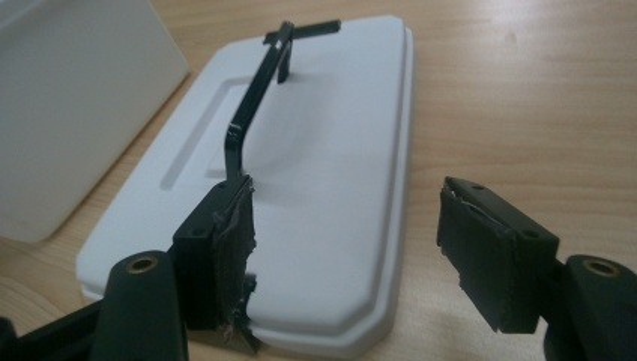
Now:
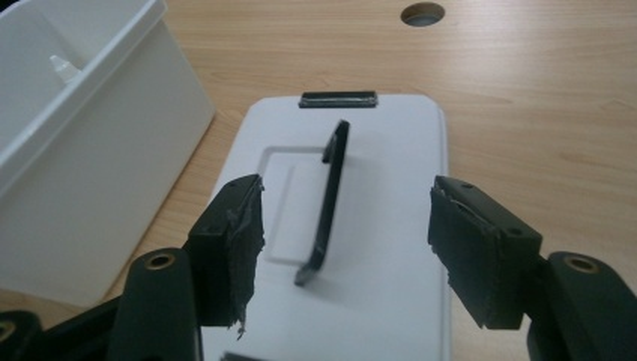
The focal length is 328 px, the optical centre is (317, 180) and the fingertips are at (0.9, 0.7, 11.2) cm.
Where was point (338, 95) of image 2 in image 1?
[303, 29]
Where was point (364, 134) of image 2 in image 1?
[323, 54]
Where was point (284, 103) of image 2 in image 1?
[248, 43]
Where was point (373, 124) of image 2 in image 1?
[333, 45]
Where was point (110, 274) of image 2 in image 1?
[59, 213]
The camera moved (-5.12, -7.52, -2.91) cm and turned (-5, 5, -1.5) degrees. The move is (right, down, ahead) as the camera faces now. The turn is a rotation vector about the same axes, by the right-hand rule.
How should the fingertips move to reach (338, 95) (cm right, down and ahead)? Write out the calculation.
Match in image 1: (303, 29)
Lens distortion: small
With the camera's turn undone = (303, 29) rotated by (5, -5, 1.5) degrees = (277, -9)
Disparity in y = -9 - 95 = -104 px
Pixels from centre = -9 - 180 = -189 px
Depth = (focal length * move down - pixels from centre * move ahead) / disparity = (328 * (-7.52) - (-189) * (-2.91)) / (-104) = (-2466.56 - 549.99) / (-104) = -3016.55 / (-104) = 29.0 cm
Right of the camera = (x - centre x) * depth / focal length = (338 - 317) * 29.0 / 328 = 1.9 cm
Down from the camera = (y - centre y) * depth / focal length = (95 - 180) * 29.0 / 328 = -7.5 cm
From the fingertips = (right, down, depth) - fingertips = (1.9, -7.5, 29.0) - (0.9, 0.7, 11.2) = (1.0, -8.2, 17.8) cm
Between the fingers? no
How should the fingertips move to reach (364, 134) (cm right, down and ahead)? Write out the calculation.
Match in image 1: (323, 54)
Lens distortion: small
With the camera's turn undone = (323, 54) rotated by (5, -5, 1.5) degrees = (298, 19)
Disparity in y = 19 - 134 = -115 px
Pixels from centre = 19 - 180 = -161 px
Depth = (focal length * move down - pixels from centre * move ahead) / disparity = (328 * (-7.52) - (-161) * (-2.91)) / (-115) = (-2466.56 - 468.51) / (-115) = -2935.07 / (-115) = 25.5 cm
Right of the camera = (x - centre x) * depth / focal length = (364 - 317) * 25.5 / 328 = 3.7 cm
Down from the camera = (y - centre y) * depth / focal length = (134 - 180) * 25.5 / 328 = -3.6 cm
From the fingertips = (right, down, depth) - fingertips = (3.7, -3.6, 25.5) - (0.9, 0.7, 11.2) = (2.8, -4.3, 14.3) cm
Between the fingers? no
